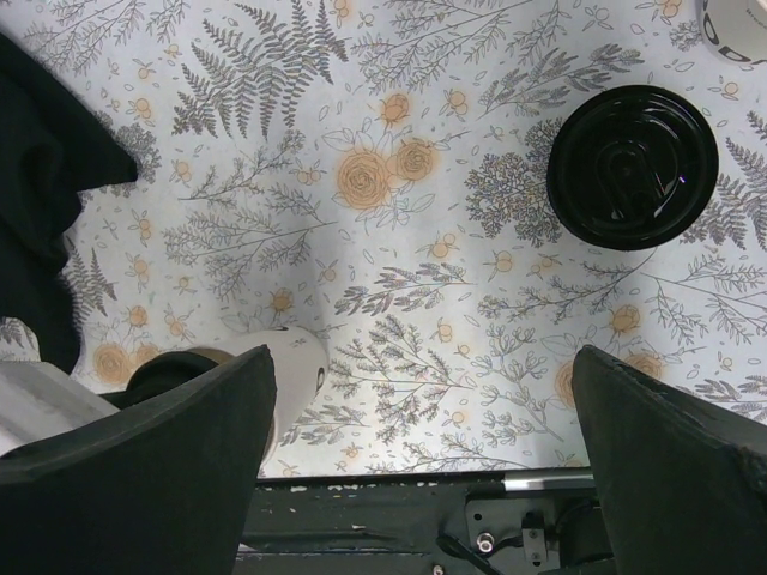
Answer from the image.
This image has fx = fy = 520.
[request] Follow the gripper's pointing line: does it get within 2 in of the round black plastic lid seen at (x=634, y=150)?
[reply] no
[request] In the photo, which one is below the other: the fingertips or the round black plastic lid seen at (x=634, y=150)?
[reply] the fingertips
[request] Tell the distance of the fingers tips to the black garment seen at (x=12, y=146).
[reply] 16.4 in
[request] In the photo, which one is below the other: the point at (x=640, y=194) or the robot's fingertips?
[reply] the robot's fingertips
